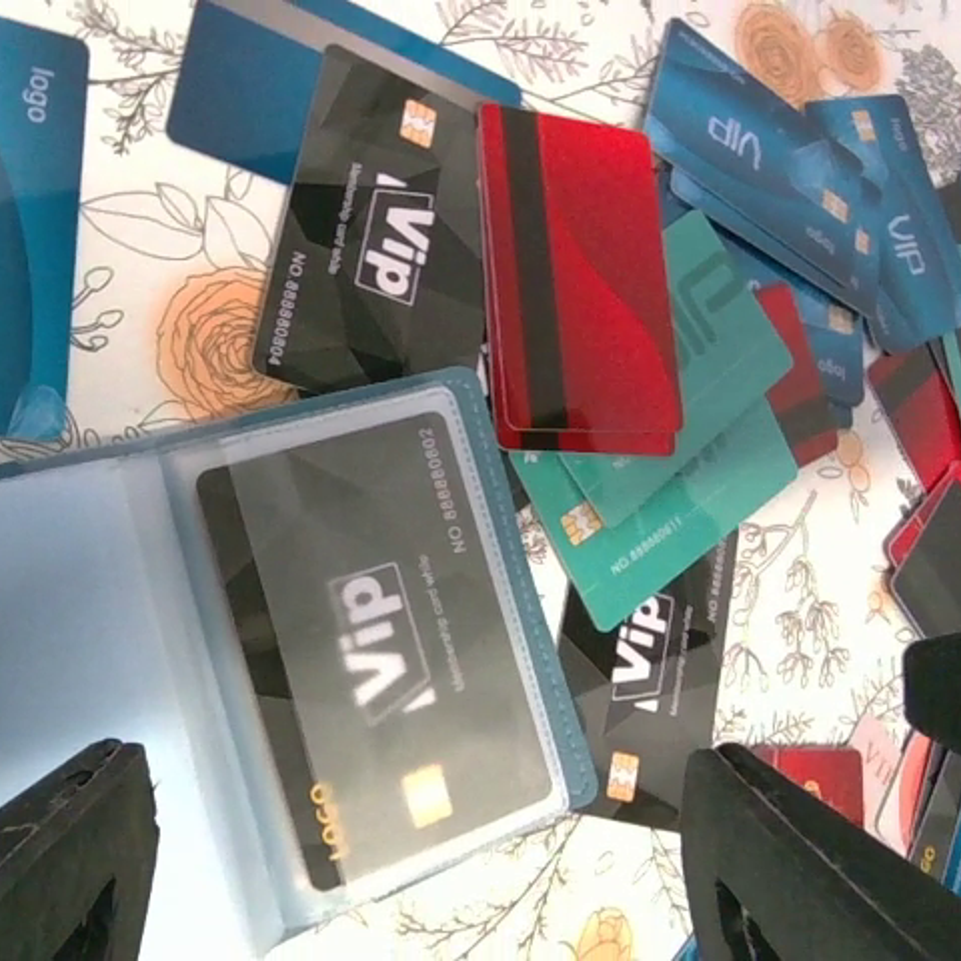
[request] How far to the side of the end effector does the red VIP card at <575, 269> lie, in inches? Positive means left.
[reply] -1.6
